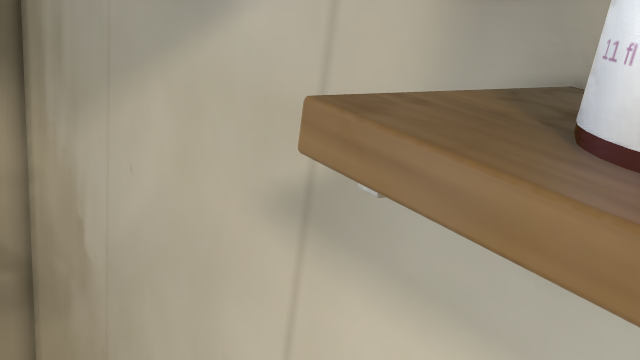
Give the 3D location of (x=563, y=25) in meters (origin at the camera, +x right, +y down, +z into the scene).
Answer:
(0.114, -0.072, 0.267)

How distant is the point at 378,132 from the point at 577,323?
19.3 cm

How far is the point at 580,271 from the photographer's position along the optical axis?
0.357 feet

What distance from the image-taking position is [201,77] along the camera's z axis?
0.54 meters

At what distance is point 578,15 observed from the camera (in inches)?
10.30

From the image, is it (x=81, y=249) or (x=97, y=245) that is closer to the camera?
(x=97, y=245)

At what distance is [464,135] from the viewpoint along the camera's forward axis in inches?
5.76

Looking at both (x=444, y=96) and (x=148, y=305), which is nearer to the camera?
(x=444, y=96)

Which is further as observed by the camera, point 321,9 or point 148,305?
point 148,305

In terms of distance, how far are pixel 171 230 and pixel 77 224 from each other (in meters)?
0.34

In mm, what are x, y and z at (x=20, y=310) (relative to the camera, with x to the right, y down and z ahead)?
(-614, 267, 1175)

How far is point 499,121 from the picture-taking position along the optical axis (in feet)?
0.55

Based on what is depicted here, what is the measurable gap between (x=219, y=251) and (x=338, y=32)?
25.8 centimetres

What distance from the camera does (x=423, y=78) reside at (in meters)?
0.34

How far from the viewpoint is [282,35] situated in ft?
1.42

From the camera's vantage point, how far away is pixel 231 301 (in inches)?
21.37

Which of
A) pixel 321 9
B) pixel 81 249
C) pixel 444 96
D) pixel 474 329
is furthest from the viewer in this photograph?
pixel 81 249

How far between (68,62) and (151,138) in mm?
286

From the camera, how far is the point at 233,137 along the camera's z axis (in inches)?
19.86

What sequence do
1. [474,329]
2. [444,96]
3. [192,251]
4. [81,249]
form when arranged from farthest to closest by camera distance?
[81,249] > [192,251] > [474,329] > [444,96]

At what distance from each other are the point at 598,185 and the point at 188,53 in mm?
482

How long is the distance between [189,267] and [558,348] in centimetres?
40.6

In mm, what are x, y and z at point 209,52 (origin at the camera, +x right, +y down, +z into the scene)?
(-100, -115, 518)
